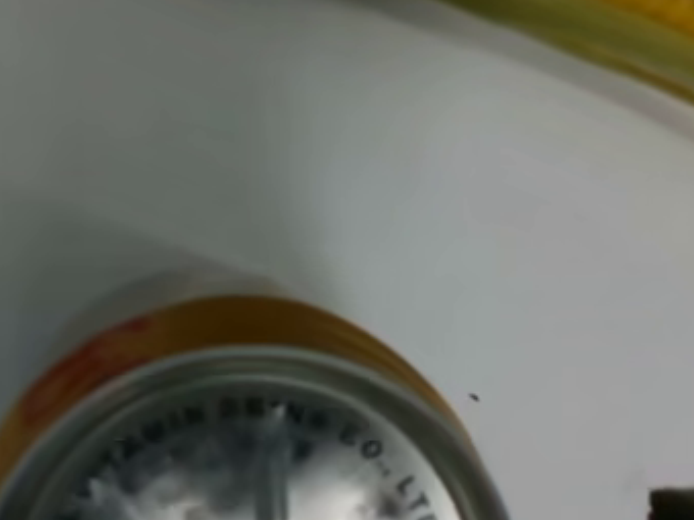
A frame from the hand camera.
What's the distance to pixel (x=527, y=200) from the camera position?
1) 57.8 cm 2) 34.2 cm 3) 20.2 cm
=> 3)
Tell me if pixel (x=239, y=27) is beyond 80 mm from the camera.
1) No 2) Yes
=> 2)
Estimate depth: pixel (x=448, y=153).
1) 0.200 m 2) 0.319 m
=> 1)
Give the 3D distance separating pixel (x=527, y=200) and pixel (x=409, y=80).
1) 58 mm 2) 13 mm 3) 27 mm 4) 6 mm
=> 3)
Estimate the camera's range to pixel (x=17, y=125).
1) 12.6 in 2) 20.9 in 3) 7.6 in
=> 3)
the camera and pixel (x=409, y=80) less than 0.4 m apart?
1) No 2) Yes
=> 2)
